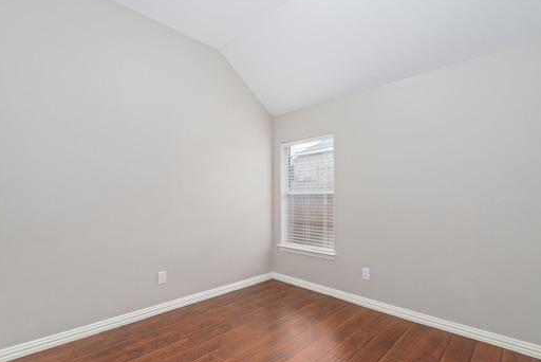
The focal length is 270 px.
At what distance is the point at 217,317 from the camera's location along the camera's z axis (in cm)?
266

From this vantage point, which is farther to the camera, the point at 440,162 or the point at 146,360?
the point at 440,162

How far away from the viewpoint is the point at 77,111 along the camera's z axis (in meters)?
2.39

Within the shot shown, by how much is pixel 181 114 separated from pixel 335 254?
2.38 m

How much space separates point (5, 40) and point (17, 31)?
0.11 m

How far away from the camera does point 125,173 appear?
2.62 m

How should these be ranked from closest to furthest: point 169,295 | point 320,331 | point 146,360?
point 146,360
point 320,331
point 169,295

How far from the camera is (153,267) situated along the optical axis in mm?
2754

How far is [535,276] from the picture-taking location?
1941 millimetres

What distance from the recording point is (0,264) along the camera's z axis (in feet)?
6.56

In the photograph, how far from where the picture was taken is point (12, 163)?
2078 millimetres

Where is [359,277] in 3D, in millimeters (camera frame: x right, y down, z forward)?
(998, 1083, 2950)

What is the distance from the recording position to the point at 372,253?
2.86 m

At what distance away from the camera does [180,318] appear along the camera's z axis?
2656 mm

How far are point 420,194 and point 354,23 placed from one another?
1.69m

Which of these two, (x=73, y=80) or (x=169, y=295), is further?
(x=169, y=295)

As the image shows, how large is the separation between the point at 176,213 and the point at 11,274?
1.35m

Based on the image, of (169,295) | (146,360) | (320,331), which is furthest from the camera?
(169,295)

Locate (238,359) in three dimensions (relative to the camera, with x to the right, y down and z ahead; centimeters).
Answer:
(-24, 133, 196)

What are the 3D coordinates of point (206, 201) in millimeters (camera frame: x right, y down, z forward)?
(-753, 252, 3224)

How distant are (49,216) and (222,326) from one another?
1.72m

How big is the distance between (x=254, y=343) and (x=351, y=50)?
2.84 m
